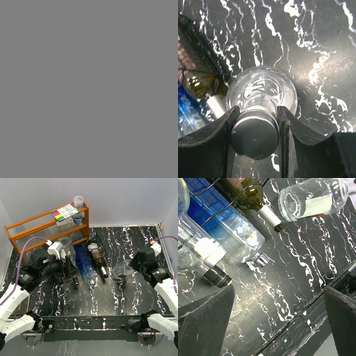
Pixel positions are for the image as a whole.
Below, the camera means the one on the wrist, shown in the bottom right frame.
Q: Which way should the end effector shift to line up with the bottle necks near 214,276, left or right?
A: left
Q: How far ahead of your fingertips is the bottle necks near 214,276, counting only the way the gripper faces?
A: 3.7 inches
